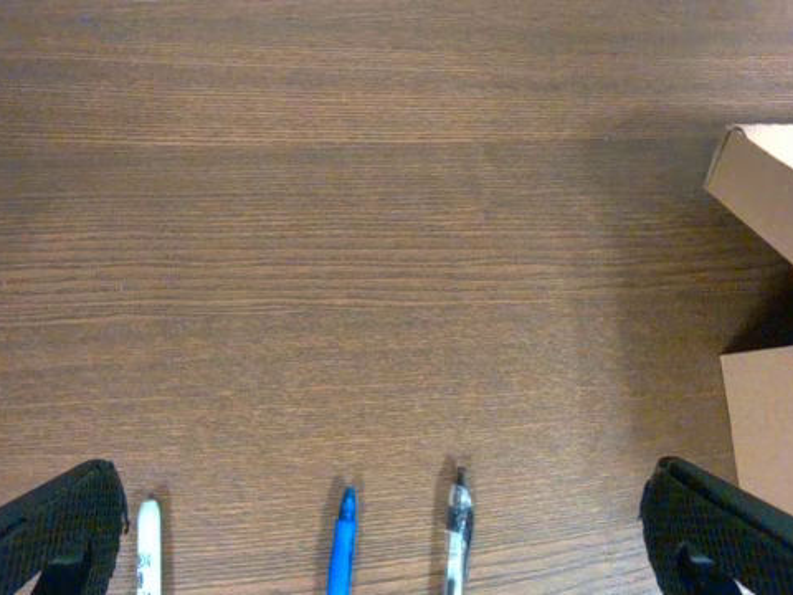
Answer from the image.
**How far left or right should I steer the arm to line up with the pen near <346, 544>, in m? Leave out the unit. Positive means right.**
-0.024

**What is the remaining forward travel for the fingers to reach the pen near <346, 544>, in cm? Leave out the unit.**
12.3

